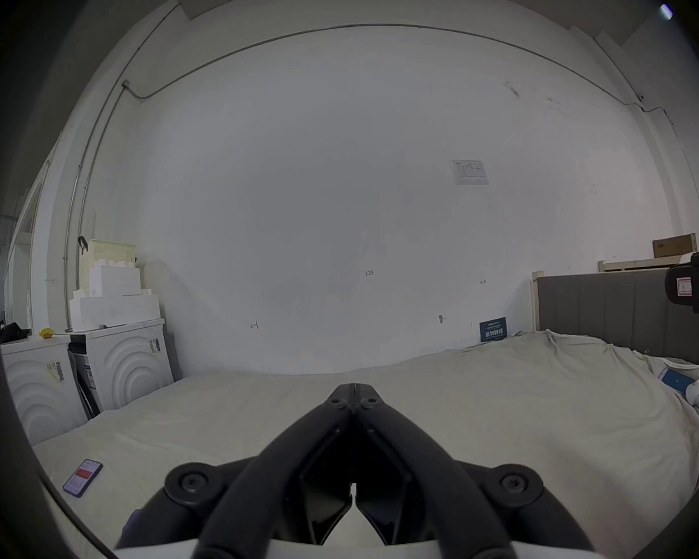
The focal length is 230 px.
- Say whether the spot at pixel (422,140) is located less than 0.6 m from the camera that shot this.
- nope
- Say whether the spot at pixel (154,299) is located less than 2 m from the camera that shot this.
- yep
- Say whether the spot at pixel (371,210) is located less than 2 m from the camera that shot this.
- yep
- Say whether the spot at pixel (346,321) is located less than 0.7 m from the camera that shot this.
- nope
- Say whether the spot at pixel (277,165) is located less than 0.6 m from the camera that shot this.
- nope
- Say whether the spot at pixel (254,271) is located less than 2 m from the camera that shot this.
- yep
